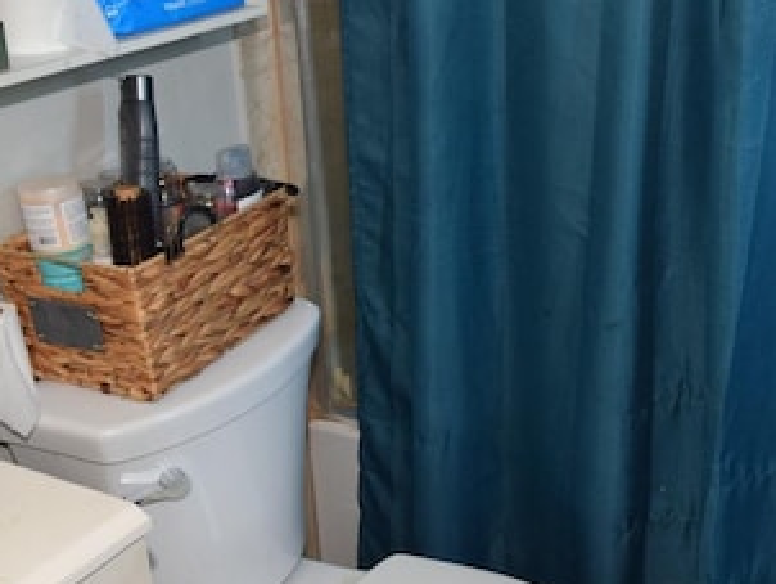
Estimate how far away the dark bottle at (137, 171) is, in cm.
142.4
